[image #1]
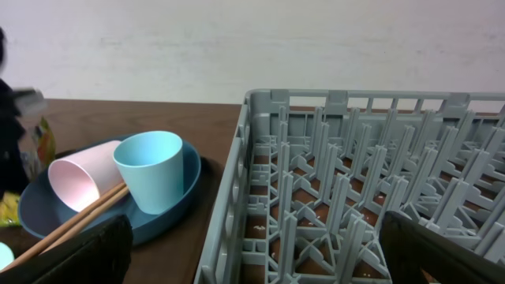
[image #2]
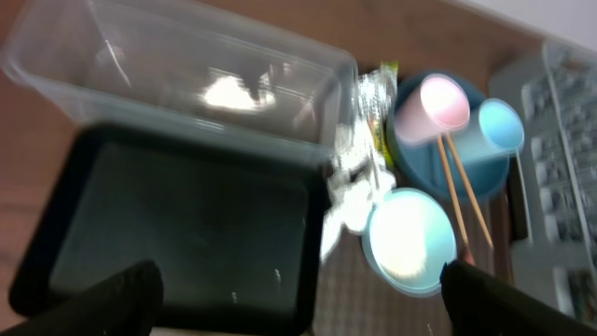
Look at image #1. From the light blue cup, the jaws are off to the right as seen in the photo.
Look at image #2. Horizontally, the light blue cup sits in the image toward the right.
